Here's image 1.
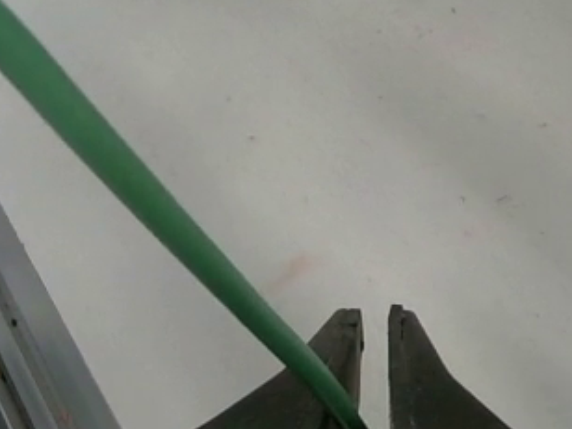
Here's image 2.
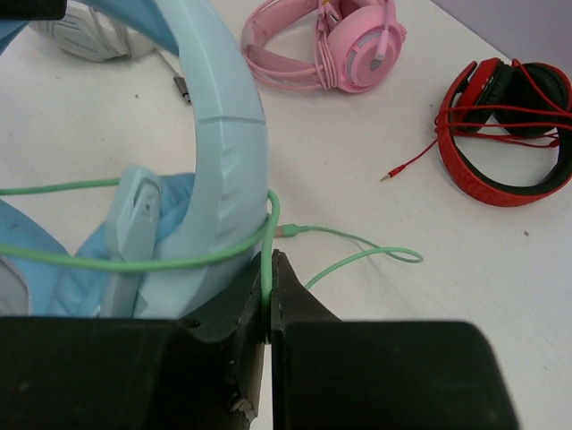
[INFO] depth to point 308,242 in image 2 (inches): 15.8
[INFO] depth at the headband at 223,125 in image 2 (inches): 4.4
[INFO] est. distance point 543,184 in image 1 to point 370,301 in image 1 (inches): 3.8
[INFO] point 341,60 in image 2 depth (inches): 16.7
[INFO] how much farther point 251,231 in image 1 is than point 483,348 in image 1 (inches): 2.9
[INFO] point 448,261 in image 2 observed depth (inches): 15.6
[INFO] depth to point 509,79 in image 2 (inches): 15.7
